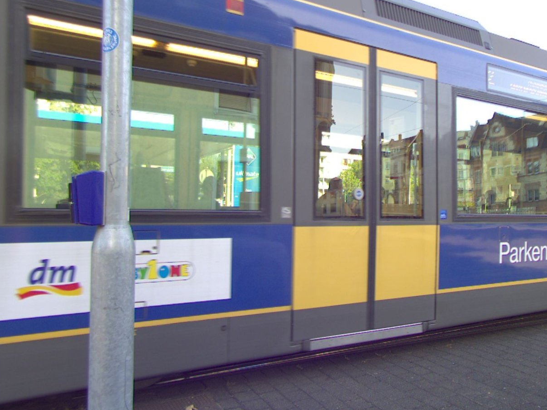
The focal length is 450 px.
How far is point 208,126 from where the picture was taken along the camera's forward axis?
10.1 ft

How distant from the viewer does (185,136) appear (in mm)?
3094

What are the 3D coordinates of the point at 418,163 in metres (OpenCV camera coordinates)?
(1.34, -0.37, 4.03)

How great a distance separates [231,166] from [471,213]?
8.28 ft

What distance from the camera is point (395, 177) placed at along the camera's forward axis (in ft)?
12.8

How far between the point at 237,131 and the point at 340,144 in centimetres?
89

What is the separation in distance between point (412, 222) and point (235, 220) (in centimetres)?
173

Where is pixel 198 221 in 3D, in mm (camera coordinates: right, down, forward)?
(-505, 109, 3074)

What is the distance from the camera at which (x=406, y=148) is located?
3.94 meters

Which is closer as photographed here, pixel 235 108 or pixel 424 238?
pixel 235 108

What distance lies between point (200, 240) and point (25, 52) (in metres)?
1.47

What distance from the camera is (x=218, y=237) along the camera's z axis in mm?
3151

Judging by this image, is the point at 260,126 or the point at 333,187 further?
the point at 333,187

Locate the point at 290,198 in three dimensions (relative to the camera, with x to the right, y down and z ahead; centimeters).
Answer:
(25, -9, 633)

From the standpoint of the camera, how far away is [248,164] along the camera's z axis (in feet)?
10.6

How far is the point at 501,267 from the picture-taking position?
4535 millimetres

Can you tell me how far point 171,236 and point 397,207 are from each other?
1.96 metres

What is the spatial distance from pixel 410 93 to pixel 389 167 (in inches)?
26.8

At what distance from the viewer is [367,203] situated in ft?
14.7

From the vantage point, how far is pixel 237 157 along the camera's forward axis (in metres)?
3.23

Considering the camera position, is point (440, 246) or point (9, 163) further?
point (440, 246)

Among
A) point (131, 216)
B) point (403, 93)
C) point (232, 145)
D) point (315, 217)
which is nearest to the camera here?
point (131, 216)

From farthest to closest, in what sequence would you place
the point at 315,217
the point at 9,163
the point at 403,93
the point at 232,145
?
1. the point at 403,93
2. the point at 315,217
3. the point at 232,145
4. the point at 9,163
